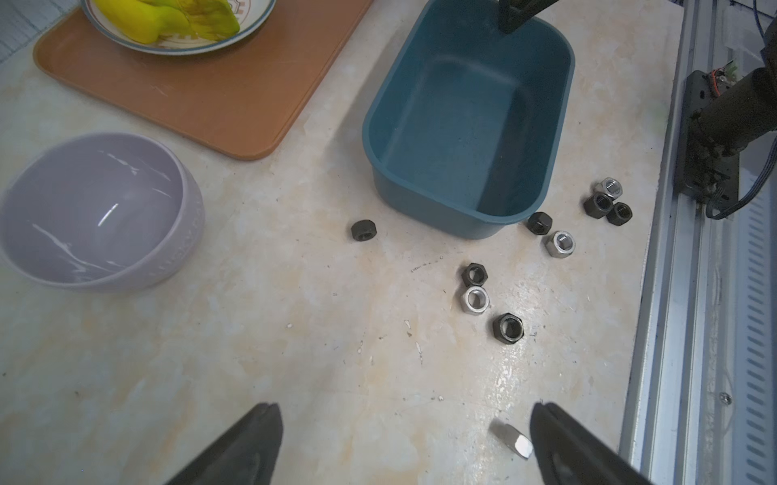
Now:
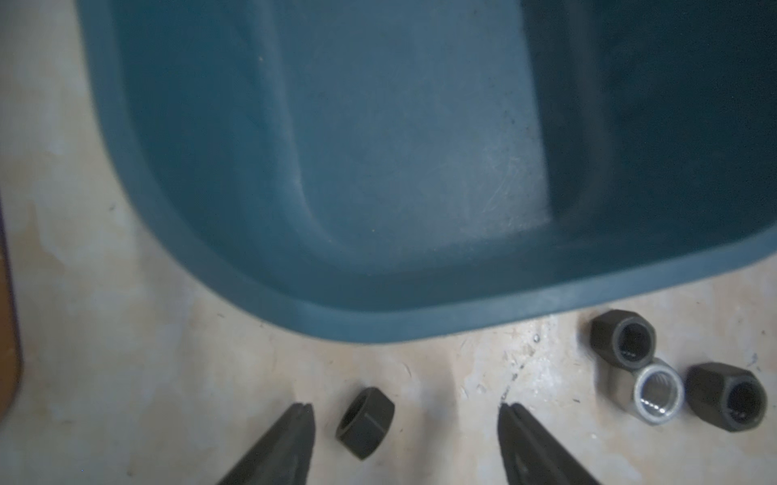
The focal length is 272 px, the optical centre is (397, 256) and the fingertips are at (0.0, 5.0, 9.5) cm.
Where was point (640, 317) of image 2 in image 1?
[484, 268]
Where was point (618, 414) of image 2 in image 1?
[460, 310]
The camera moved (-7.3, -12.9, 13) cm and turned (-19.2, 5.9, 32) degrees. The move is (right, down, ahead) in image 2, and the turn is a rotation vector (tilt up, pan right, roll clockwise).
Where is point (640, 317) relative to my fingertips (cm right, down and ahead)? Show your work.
In image 1: (484, 268)
Lens distortion: small
Corrected for the turn = (484, 268) rotated by (19.2, -5.9, -32) degrees = (427, 137)
Parallax in x = 427 - 640 = -213 px
Pixels from centre = 427 - 397 = 30 px
Depth = (focal length * move right - pixels from centre * move ahead) / parallax = (272 * (-7.3) - 30 * 13) / (-213) = (-1985.6 - 390) / (-213) = -2375.6 / (-213) = 11.2 cm
Right of the camera: about 10.0 cm
Down from the camera: about 2.3 cm
Offset = (right, down, depth) - fingertips = (10.0, 2.3, 11.2) - (0.0, 5.0, 9.5) = (10.0, -2.7, 1.7) cm
If I closed now, would that point be between the fingertips? no
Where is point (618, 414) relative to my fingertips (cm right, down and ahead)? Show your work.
In image 1: (460, 310)
Lens distortion: small
Corrected for the turn = (460, 310) rotated by (19.2, -5.9, -32) degrees = (426, 189)
Parallax in y = 189 - 414 = -225 px
Pixels from centre = 189 - 256 = -67 px
Depth = (focal length * move down - pixels from centre * move ahead) / parallax = (272 * (-12.9) - (-67) * 13) / (-225) = (-3508.8 - (-871)) / (-225) = -2637.8 / (-225) = 11.7 cm
Right of the camera: about 9.5 cm
Down from the camera: about 6.3 cm
Offset = (right, down, depth) - fingertips = (9.5, 6.3, 11.7) - (0.0, 5.0, 9.5) = (9.5, 1.3, 2.2) cm
If I closed now, would that point be between the fingertips? no
